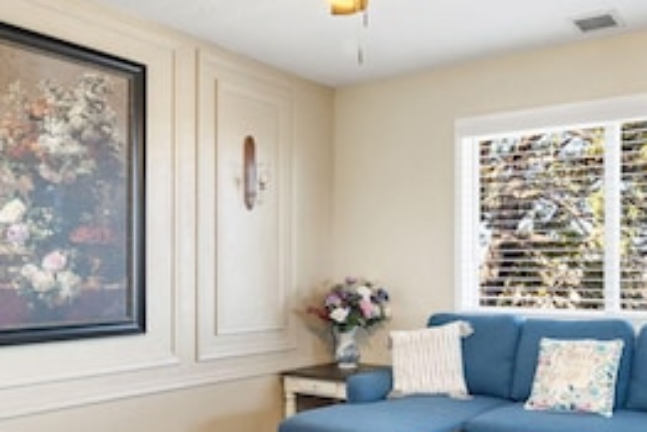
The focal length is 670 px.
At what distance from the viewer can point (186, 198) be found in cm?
416

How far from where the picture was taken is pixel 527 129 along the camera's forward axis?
4.31 metres

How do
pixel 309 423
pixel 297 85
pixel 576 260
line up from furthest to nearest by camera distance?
pixel 297 85, pixel 576 260, pixel 309 423

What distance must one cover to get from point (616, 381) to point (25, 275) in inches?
118

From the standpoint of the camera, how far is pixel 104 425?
3.66m

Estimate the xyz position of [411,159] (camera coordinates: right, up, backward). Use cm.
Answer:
(64, 38, -484)

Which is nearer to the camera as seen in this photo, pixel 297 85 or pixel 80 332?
pixel 80 332

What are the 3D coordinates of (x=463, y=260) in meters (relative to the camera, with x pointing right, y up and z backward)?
(0.96, -0.31, -4.49)

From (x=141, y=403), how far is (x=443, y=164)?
248 centimetres

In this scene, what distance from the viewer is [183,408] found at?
13.3 feet

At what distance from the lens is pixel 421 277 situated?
469 cm

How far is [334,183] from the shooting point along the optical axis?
207 inches

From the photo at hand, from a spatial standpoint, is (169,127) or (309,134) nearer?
(169,127)

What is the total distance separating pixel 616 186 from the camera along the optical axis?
12.8 ft

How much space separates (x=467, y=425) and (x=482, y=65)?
8.01ft

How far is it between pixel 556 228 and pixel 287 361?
2066 millimetres

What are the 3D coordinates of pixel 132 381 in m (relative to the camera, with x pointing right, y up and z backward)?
(-1.05, -0.94, -3.80)

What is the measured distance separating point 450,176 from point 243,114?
1431mm

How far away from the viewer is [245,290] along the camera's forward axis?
449 centimetres

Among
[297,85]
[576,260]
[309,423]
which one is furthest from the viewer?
[297,85]

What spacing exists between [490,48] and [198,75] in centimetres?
179

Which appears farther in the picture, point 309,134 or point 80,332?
point 309,134

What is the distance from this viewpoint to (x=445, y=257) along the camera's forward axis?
15.0 feet
